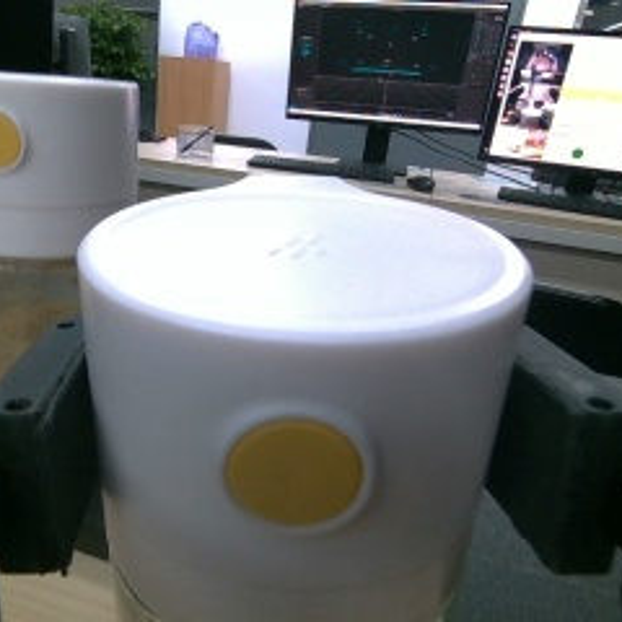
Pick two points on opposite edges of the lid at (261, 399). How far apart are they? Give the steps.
Physical span ≈ 5.2 cm
Endpoints: (94, 399), (504, 399)
Span in the image = 504 − 94 = 410 px
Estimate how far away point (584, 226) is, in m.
1.329
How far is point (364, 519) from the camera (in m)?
0.065
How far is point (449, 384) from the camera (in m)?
0.062
